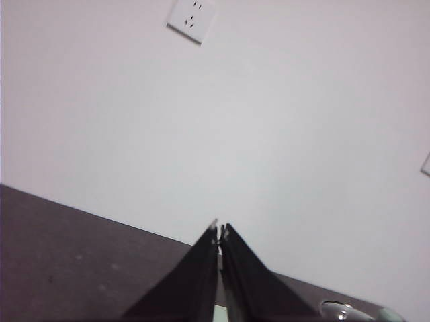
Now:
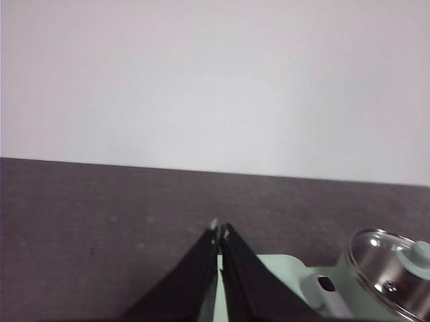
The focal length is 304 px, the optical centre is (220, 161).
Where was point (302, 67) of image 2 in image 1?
[280, 162]
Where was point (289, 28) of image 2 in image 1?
[274, 128]
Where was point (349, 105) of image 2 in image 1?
[316, 206]
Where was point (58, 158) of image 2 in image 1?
[35, 193]
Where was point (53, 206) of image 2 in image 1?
[20, 230]
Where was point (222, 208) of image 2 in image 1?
hidden
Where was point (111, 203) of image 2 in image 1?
[79, 243]
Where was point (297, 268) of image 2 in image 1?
out of view
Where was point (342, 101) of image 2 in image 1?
[311, 201]
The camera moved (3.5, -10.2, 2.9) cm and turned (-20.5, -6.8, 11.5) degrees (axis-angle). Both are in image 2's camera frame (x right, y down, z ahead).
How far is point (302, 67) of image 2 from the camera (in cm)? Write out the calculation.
Match in image 1: (280, 162)
Lens distortion: small
With the camera's turn undone = (280, 162) rotated by (20.5, 6.8, -11.5) degrees = (312, 29)
Shift in y = 29 - 67 = -38 px
Pixels from centre = 29 - 161 = -132 px
Depth = (focal length · move down - pixels from centre · move ahead) / shift = (304 · (-10.2) - (-132) · 2.9) / (-38) = (-3100.8 - (-382.8)) / (-38) = -2718 / (-38) = 71.5 cm
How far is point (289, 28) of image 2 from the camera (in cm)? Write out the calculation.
Match in image 1: (274, 128)
Lens distortion: small
With the camera's turn undone = (274, 128) rotated by (20.5, 6.8, -11.5) degrees = (300, -11)
Shift in y = -11 - 28 = -39 px
Pixels from centre = -11 - 161 = -172 px
Depth = (focal length · move down - pixels from centre · move ahead) / shift = (304 · (-10.2) - (-172) · 2.9) / (-39) = (-3100.8 - (-498.8)) / (-39) = -2602 / (-39) = 66.7 cm
